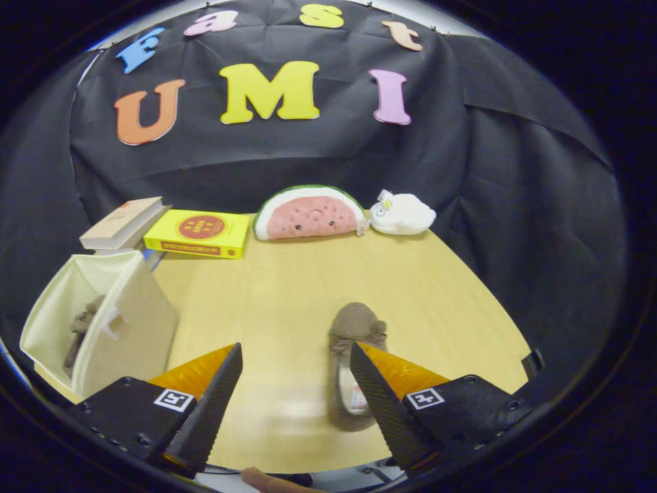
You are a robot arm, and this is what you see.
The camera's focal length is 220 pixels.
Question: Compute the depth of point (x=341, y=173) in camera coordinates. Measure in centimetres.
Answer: 82.5 cm

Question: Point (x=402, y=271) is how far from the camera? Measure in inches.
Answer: 20.0 in

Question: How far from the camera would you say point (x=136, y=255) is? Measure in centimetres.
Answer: 22.7 cm

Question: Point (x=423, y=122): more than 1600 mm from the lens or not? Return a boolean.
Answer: false

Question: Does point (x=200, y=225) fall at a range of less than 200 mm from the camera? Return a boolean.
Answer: false

